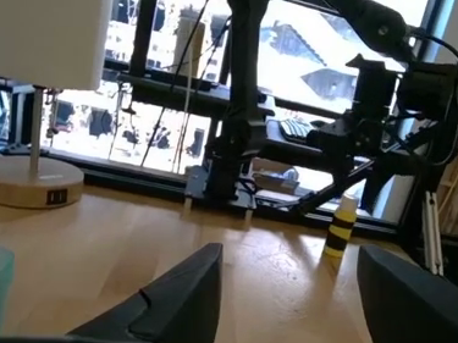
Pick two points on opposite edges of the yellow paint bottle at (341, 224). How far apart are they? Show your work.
Actual size ≈ 9.9 cm
Endpoints: (331, 255), (352, 197)
Apparent size = √((352 - 331)² + (255 - 197)²) = 62 px
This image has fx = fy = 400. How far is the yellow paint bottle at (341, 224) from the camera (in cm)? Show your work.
Distance from the camera = focal length × actual size / apparent size = 400 × 9.9 / 62 = 63.9 cm
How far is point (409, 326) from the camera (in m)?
0.08
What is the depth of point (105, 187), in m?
0.68
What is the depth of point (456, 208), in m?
3.56
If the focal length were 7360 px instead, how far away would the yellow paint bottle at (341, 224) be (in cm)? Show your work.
Distance from the camera = focal length × actual size / apparent size = 7360 × 9.9 / 62 = 1175.2 cm
